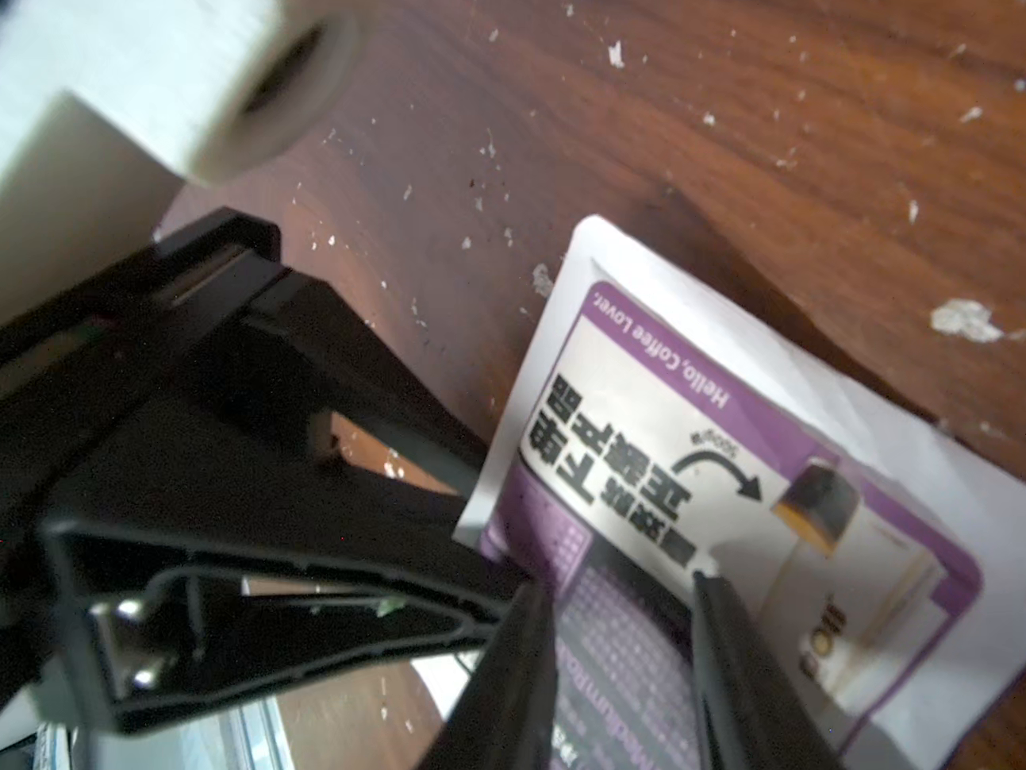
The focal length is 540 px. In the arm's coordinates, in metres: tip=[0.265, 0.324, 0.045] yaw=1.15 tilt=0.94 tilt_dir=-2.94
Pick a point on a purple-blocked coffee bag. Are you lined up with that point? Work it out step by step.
Purple-blocked coffee bag: pixel (849, 490)
Where the gripper would land if lowered straight down: (644, 596)
Offset right in the image ≈ 0.039 m
Offset up in the image ≈ 0.020 m
Image right, in the arm's axes = (cos(yaw), sin(yaw)) = (cos(1.15), sin(1.15)) = (0.408, 0.913)
Image up, in the arm's axes = (-sin(yaw), cos(yaw)) = (-0.913, 0.408)
Move = offset right · image right + offset up · image up = 0.039 · (0.408, 0.913) + 0.020 · (-0.913, 0.408) = (-0.002, 0.044) m
Target = tip + move = (0.265, 0.324) + (-0.002, 0.044) = (0.263, 0.368) m
Distance to move = √((-0.002)² + 0.044²) = 0.044 m
Lined up (within 0.02 m)? 0.044 ≥ 0.02, so no
